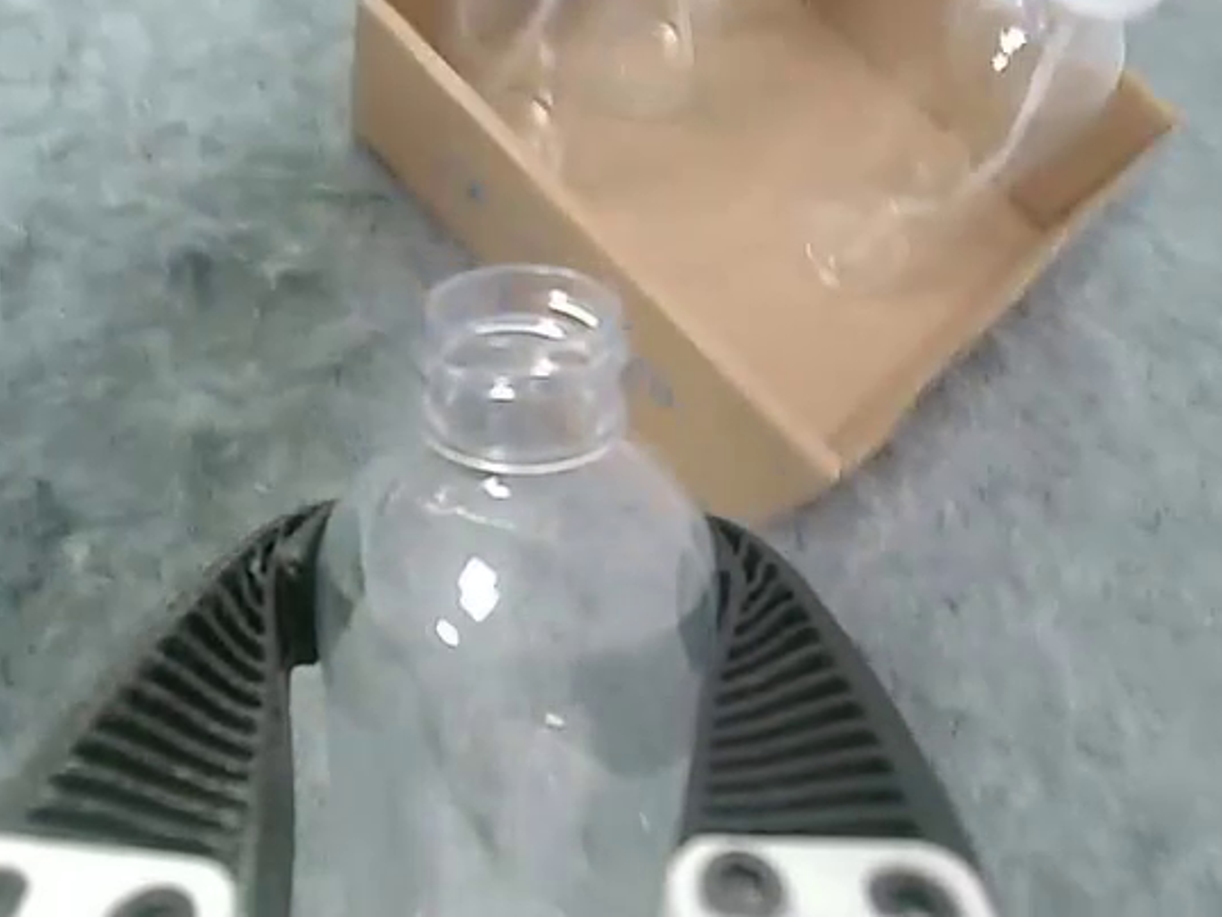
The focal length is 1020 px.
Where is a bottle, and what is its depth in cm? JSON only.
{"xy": [517, 599], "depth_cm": 11.2}
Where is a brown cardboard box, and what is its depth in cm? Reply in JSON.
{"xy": [820, 360], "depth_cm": 29.7}
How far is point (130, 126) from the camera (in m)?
0.288
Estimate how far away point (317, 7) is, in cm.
31.9
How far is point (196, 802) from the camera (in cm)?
8.4
